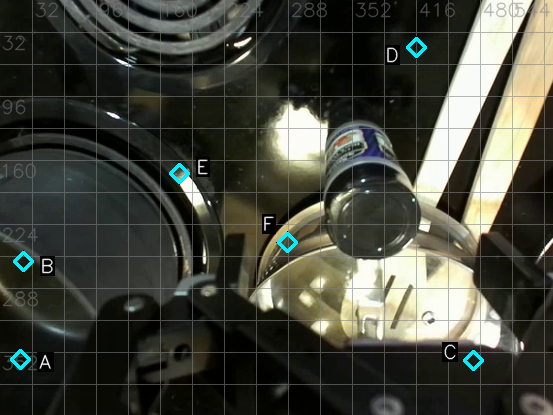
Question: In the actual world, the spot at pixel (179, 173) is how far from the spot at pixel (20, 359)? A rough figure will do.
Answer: 20 cm

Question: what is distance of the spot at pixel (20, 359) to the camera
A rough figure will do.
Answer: 35 cm

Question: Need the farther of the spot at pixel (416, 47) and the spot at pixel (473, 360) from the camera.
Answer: the spot at pixel (416, 47)

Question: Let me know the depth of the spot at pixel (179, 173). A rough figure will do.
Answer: 31 cm

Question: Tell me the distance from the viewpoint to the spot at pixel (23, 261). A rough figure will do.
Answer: 35 cm

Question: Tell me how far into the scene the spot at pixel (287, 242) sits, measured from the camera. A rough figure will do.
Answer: 32 cm

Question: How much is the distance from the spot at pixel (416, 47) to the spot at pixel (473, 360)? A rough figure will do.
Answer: 22 cm

